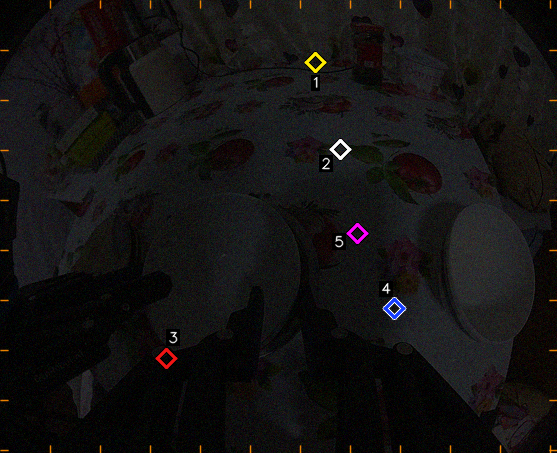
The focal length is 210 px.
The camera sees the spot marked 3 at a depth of 6.0 cm.
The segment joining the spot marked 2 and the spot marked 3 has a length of 26.4 cm.
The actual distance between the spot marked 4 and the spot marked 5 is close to 7.6 cm.
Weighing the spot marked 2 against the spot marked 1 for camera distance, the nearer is the spot marked 2.
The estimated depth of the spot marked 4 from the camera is 15.3 cm.
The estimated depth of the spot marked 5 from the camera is 18.9 cm.
